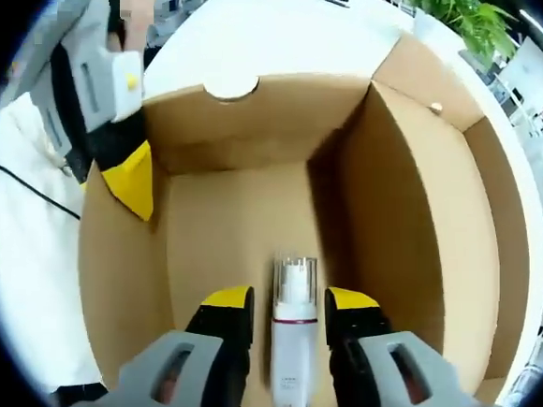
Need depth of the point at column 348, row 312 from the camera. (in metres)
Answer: about 0.074 m
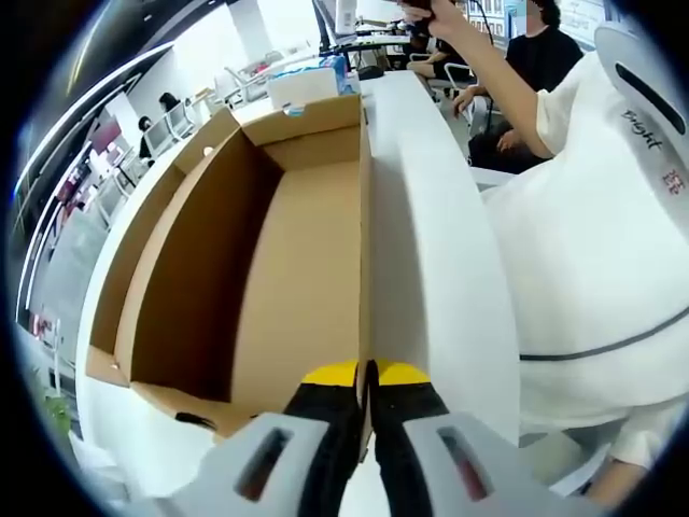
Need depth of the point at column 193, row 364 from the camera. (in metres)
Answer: about 0.135 m
